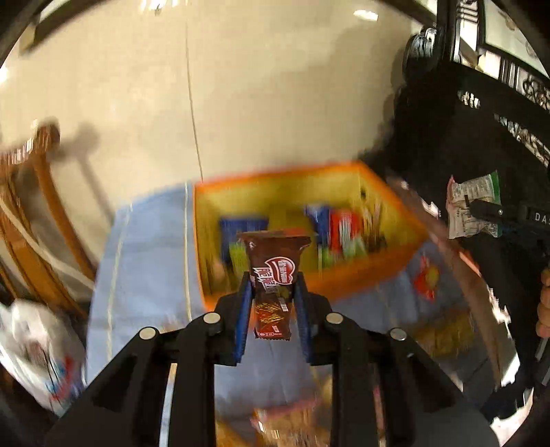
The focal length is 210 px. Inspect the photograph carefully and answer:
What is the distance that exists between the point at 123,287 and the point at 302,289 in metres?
0.347

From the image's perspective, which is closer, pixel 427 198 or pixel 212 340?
pixel 212 340

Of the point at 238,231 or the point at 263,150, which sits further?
the point at 263,150

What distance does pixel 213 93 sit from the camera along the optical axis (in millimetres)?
370

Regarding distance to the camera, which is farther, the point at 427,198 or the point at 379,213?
the point at 427,198

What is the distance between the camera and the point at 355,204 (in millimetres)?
454

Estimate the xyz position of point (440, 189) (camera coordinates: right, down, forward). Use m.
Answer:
(0.442, -0.097, 0.423)

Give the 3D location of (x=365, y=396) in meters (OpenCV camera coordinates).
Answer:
(0.025, 0.046, 0.039)

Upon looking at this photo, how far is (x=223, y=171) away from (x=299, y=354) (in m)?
0.436

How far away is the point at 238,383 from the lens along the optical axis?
8.41 inches

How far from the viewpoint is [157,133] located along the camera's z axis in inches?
15.32

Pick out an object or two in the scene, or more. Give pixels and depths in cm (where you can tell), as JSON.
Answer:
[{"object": "wooden chair", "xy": [55, 205]}, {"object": "blue tablecloth", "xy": [148, 261], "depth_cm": 33.7}, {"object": "brown chocolate wafer bar", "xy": [273, 275], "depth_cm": 10.4}, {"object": "open orange box", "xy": [361, 272], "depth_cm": 27.1}, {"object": "red snack packet", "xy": [426, 279], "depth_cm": 31.5}]

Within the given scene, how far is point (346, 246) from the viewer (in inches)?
14.81

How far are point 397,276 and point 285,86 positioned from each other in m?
0.459

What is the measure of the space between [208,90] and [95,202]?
16.72 inches

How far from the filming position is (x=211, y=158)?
1.562ft

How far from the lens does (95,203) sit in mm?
431

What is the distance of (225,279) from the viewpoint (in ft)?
1.021
